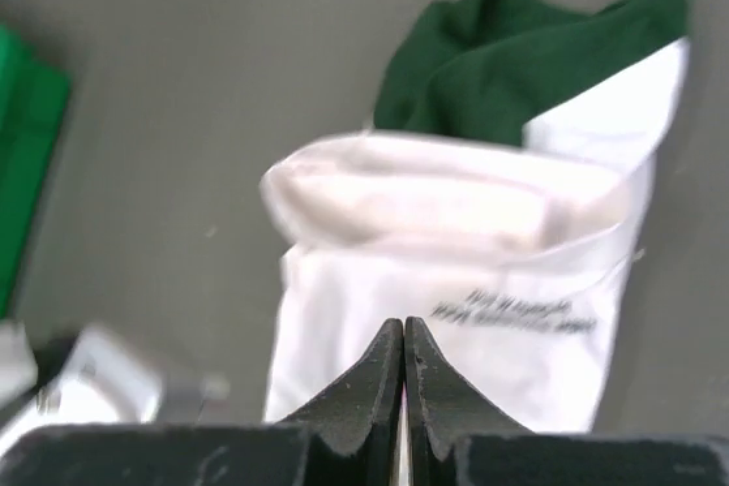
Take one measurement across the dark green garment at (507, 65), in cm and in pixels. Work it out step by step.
Real size ≈ 13.3 cm
Edges: (386, 71), (639, 60)
Apparent size = √((639 - 386)² + (71 - 60)²) = 253 px
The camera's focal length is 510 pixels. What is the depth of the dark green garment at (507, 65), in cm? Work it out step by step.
Depth = focal length · real size / apparent size = 510 · 13.3 / 253 = 26.8 cm
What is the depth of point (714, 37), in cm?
27.3
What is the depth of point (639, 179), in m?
0.258
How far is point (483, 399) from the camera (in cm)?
8.9
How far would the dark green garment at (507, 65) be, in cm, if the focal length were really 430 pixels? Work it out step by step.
Depth = focal length · real size / apparent size = 430 · 13.3 / 253 = 22.6 cm
